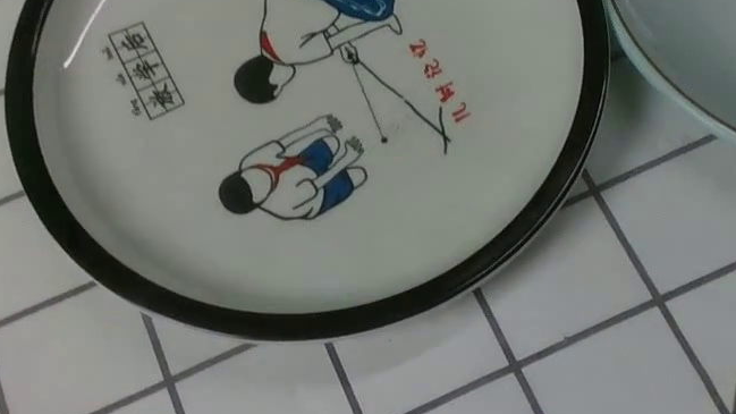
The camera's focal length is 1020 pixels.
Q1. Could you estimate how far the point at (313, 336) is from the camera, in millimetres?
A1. 288 millimetres from the camera.

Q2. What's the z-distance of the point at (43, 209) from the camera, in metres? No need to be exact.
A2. Somewhere near 0.31 metres.

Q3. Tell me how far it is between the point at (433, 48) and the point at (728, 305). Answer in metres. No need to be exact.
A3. That's roughly 0.12 metres.

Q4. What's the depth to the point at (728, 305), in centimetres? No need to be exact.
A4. I'd estimate 30 centimetres.

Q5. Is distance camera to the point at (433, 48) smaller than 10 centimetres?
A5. nope

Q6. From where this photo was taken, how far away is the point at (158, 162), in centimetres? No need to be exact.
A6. The point at (158, 162) sits about 33 centimetres away.

